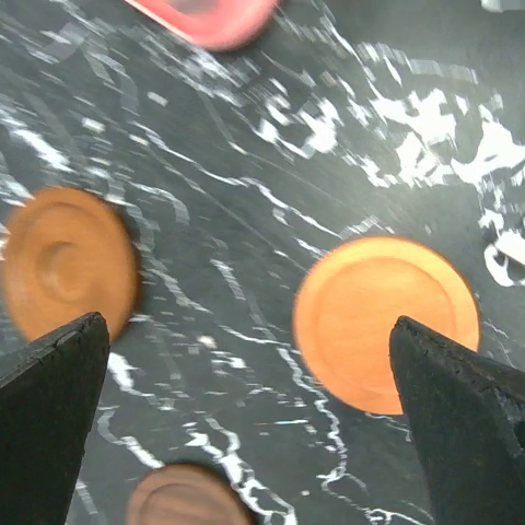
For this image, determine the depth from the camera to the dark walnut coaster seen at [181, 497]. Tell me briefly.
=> Looks like 0.287 meters.
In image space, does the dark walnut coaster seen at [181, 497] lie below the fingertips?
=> Yes.
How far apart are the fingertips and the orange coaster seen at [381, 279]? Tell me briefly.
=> Something like 0.109 meters.
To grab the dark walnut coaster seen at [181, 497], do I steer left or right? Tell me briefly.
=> Left!
